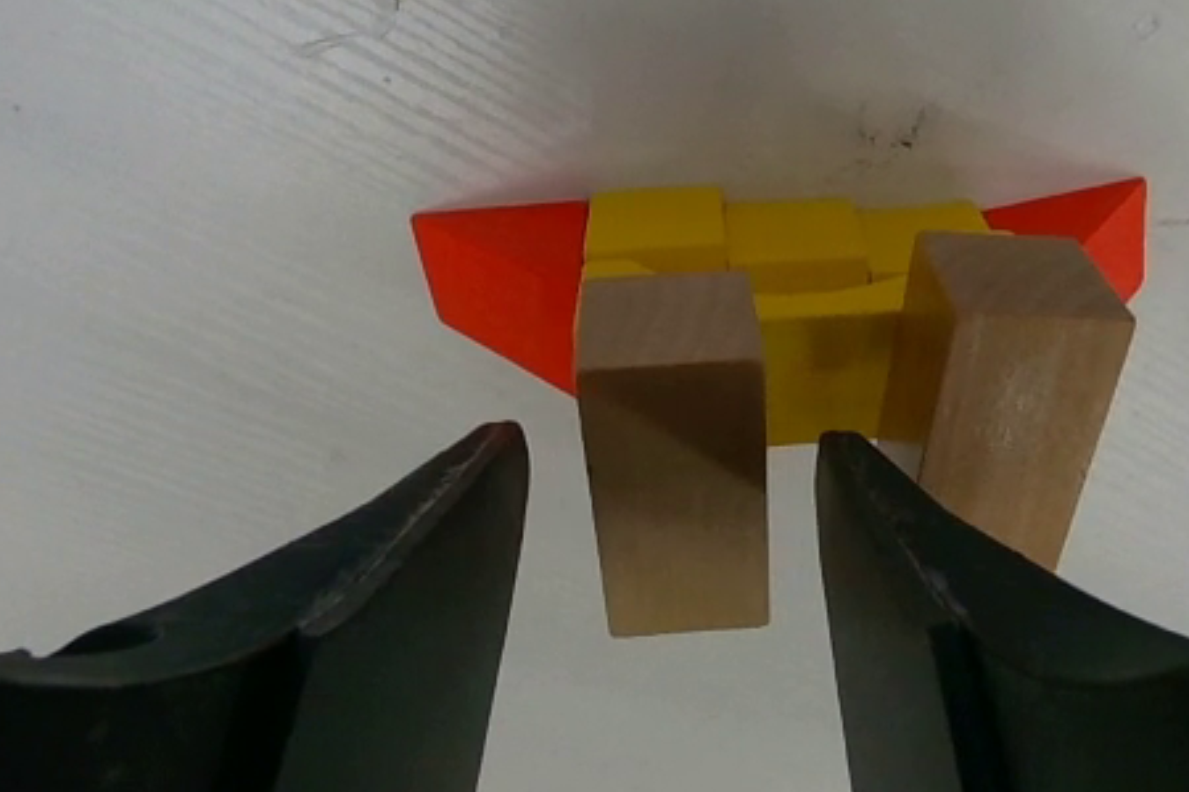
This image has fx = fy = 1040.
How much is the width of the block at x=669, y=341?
About 24 millimetres.
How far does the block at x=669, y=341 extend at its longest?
About 54 millimetres.
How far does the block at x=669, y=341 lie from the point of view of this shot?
About 135 millimetres.
